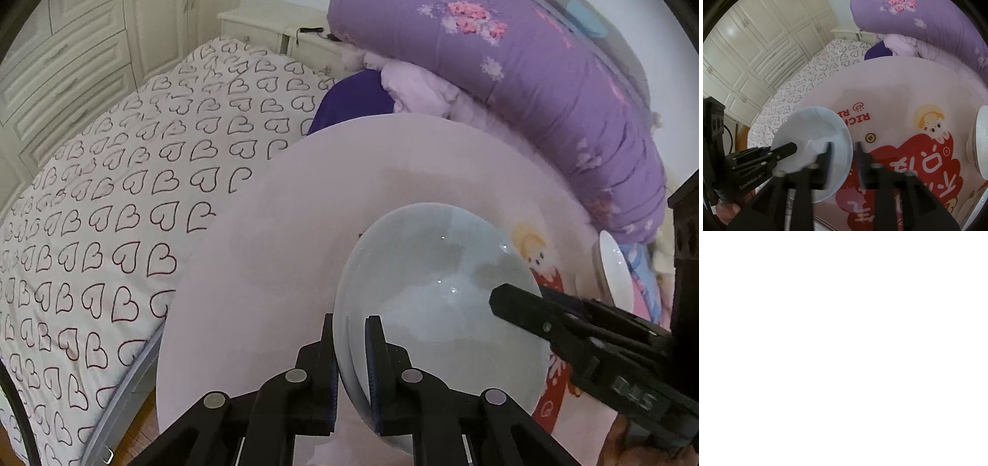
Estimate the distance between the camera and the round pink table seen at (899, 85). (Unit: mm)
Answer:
I'd estimate 187 mm.
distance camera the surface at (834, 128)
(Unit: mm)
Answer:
Close to 163 mm.
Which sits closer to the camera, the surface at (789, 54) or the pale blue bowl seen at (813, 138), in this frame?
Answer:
Looks like the pale blue bowl seen at (813, 138).
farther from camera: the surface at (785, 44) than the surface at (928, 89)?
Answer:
yes
